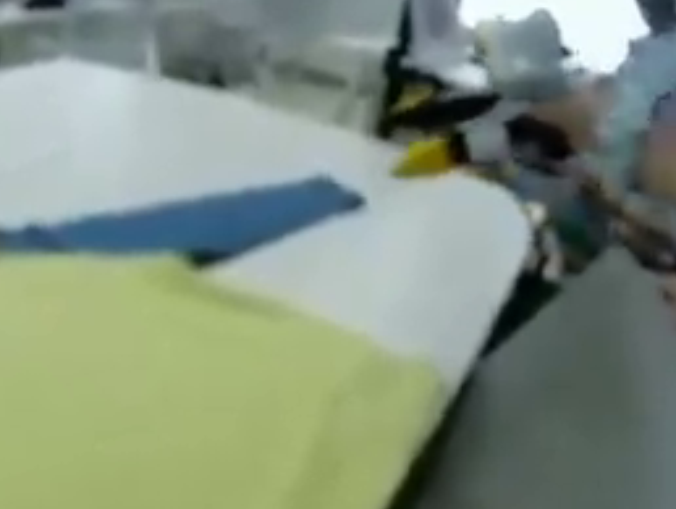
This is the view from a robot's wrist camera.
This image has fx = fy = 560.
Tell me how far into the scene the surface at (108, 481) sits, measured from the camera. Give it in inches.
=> 10.8 inches.
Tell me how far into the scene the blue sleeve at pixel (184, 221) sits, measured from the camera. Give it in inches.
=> 22.6 inches.
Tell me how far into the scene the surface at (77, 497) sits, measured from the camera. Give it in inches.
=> 10.2 inches.
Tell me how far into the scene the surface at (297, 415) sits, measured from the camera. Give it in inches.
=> 14.3 inches.
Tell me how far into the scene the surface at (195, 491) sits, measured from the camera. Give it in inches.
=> 11.3 inches.
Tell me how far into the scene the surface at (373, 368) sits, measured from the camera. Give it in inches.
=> 16.7 inches.
